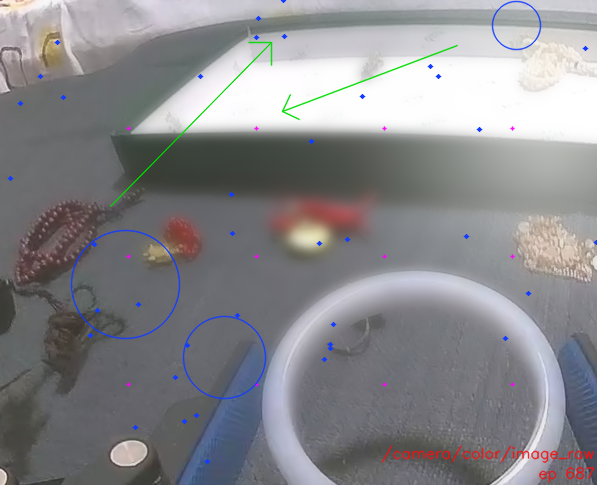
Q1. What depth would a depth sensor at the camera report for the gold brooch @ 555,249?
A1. 20.8 centimeters

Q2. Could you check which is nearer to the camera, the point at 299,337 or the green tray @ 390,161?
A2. the point at 299,337

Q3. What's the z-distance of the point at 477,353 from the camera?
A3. 18.3 centimeters

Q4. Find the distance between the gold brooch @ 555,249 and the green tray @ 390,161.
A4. 9.5 centimeters

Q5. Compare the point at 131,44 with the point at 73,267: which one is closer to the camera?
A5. the point at 73,267

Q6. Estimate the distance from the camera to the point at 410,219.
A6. 25.3 centimeters

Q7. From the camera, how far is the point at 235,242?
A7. 26.6 centimeters

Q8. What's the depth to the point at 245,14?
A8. 71.3 centimeters

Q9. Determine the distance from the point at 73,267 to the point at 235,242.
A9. 10.1 centimeters

